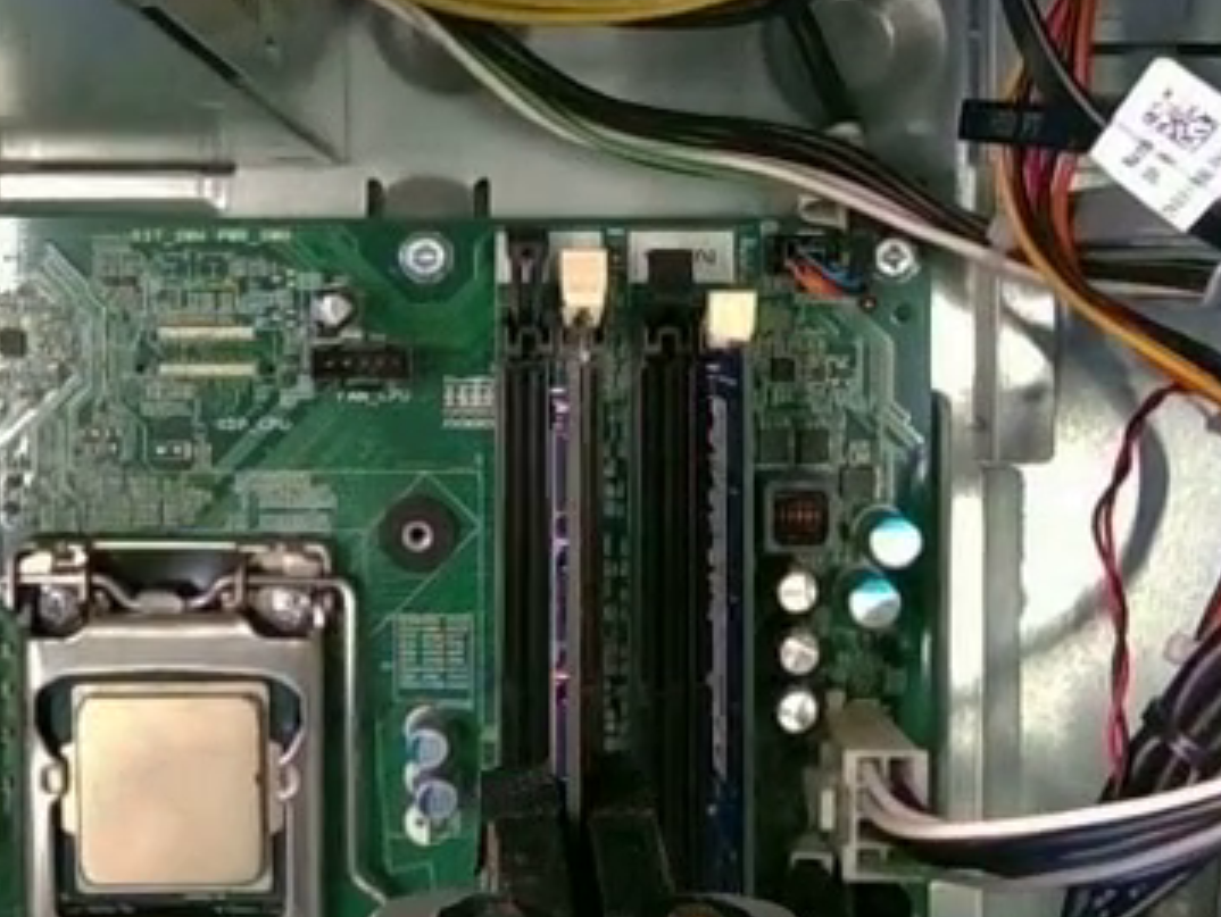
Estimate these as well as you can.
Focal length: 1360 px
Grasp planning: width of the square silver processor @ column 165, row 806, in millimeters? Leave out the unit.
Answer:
31
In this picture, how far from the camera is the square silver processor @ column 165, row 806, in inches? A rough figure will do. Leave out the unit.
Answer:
8
